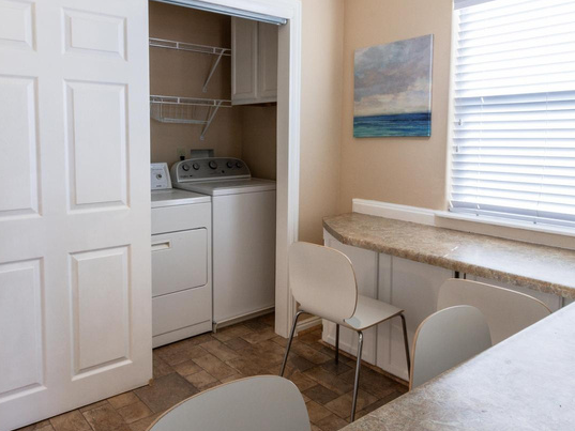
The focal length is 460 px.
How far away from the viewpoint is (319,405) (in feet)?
7.63

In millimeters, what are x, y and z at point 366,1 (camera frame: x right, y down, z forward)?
(506, -1386, 2873)

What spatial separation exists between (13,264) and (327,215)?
6.20 ft

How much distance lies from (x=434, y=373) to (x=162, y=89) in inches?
115

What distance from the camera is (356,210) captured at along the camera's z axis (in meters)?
3.13

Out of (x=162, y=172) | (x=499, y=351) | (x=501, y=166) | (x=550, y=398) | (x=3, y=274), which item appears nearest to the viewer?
(x=550, y=398)

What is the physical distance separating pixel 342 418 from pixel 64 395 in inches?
51.1

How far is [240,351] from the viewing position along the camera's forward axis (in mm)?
2878

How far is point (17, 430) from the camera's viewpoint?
2.08 metres

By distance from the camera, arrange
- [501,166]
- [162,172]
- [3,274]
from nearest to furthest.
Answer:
[3,274], [501,166], [162,172]

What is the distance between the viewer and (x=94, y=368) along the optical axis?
2287 millimetres

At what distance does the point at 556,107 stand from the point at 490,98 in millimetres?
313

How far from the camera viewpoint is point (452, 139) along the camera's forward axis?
8.38 feet

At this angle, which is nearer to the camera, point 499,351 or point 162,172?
point 499,351

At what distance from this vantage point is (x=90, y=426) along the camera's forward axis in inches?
84.0

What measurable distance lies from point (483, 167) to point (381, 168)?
0.64m

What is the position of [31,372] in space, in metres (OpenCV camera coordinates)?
(-1.15, 0.70, 2.09)

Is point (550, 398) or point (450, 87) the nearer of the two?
point (550, 398)

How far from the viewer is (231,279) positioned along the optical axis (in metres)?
3.17

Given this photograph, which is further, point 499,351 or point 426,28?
point 426,28

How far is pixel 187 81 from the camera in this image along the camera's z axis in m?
3.58

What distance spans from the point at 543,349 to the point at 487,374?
23cm

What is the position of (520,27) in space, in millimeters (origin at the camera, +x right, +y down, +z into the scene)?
(1142, -933, 2233)
